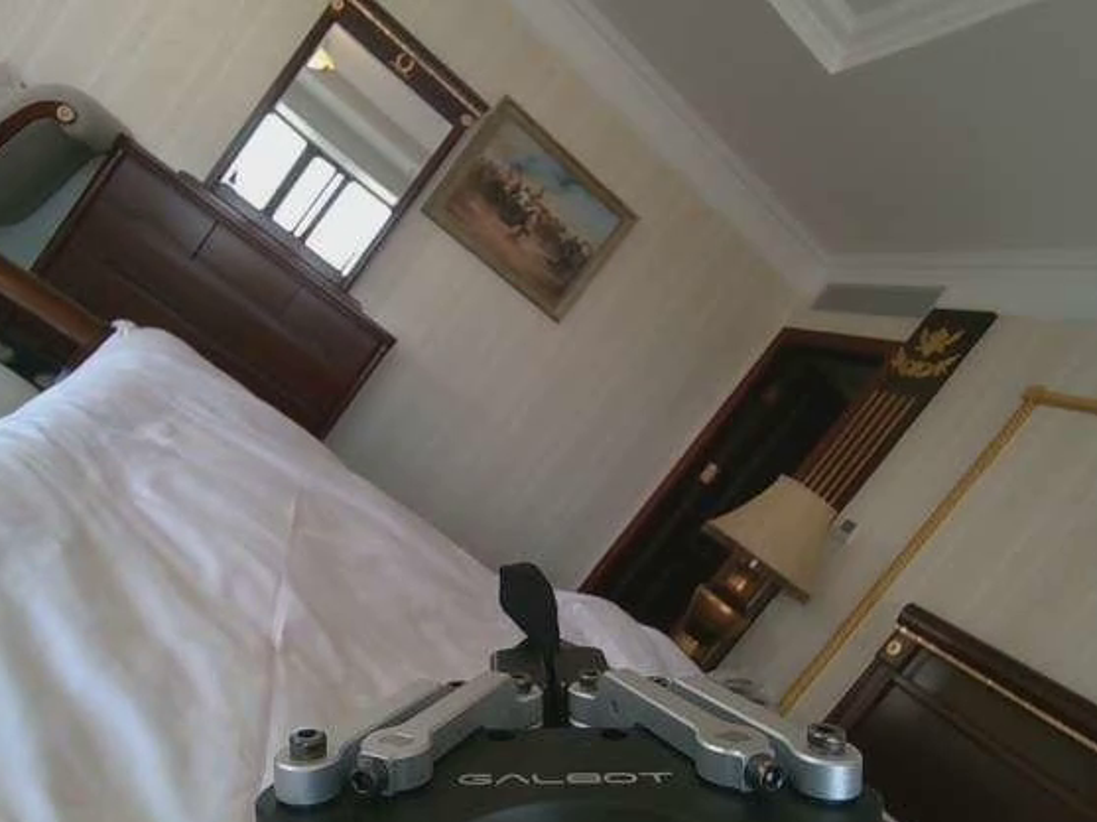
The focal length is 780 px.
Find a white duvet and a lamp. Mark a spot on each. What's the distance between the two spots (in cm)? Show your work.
White duvet: pixel (134, 582), depth ≈ 60.8 cm
Lamp: pixel (782, 527), depth ≈ 254.5 cm
Difference in the image plane ≈ 121.2 cm
Depth difference = 254.5 − 60.8 = 193.7 cm
Distance = √(difference in the image plane² + depth difference²) = √(121.2² + 193.7²) = 228.5 cm
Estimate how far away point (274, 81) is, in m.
3.012
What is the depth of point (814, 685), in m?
2.457
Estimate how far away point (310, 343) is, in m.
2.890
